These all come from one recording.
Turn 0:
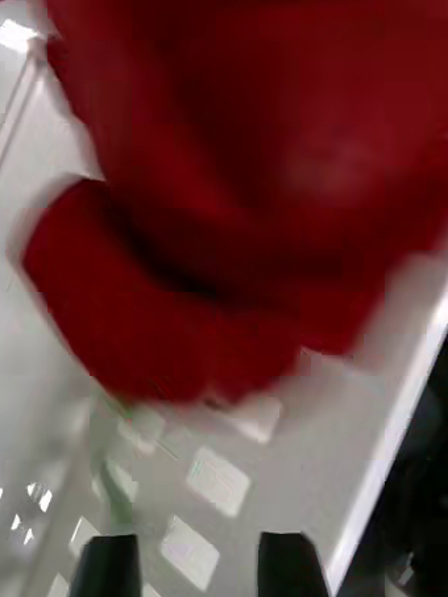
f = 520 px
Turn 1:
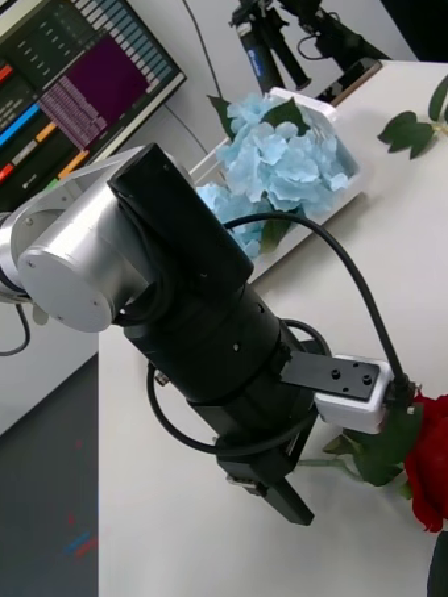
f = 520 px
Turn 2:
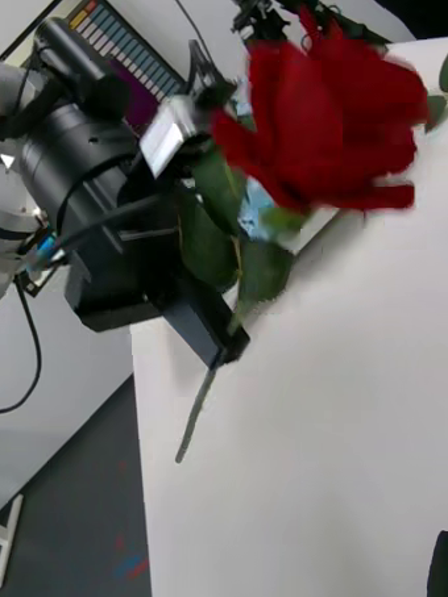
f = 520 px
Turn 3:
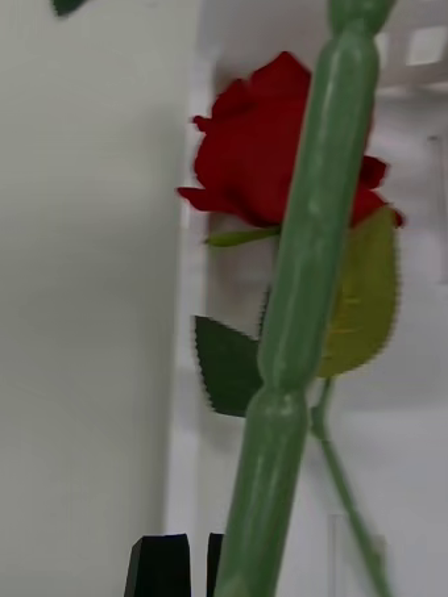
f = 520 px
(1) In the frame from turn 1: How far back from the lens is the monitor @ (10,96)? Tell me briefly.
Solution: Roughly 184.5 cm.
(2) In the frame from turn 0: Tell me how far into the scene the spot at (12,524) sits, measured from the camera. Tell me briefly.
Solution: 19.0 cm, roughly.
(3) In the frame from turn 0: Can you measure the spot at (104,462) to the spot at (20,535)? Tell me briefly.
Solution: I'd say 4.2 cm.
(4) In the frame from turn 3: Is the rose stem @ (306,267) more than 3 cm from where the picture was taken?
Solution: yes
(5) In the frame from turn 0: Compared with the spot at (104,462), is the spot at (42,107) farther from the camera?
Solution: no
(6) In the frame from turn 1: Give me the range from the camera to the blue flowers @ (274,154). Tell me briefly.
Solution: It's about 62.8 cm away.
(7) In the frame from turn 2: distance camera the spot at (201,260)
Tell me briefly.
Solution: Roughly 27.8 cm from the viewpoint.
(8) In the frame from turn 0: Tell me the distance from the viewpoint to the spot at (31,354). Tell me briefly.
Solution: I'd estimate 17.6 cm.
